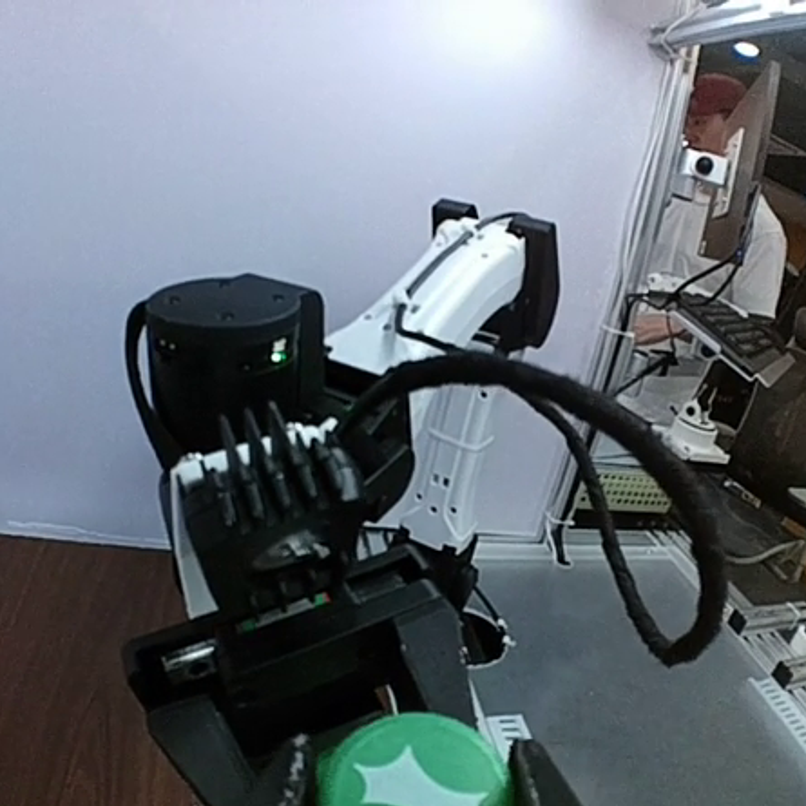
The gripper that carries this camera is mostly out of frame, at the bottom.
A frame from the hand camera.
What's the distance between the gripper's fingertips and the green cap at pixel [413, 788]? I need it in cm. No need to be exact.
2 cm
